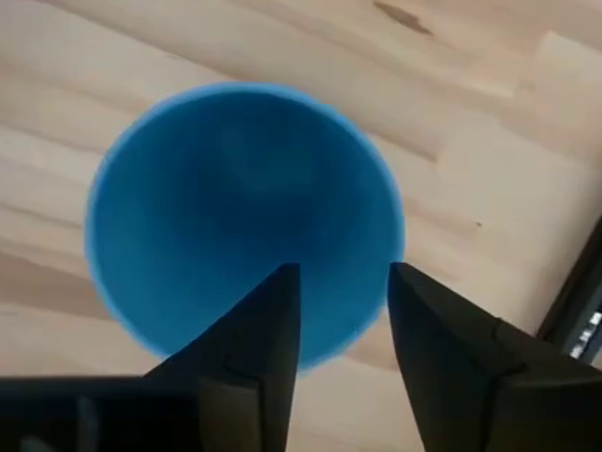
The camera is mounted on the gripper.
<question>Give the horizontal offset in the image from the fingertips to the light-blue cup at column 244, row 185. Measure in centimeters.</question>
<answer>Left 4.0 centimeters.</answer>
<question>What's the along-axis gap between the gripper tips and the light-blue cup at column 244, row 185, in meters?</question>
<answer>About 0.100 meters.</answer>
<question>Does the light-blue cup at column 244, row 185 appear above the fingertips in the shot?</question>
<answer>Yes.</answer>
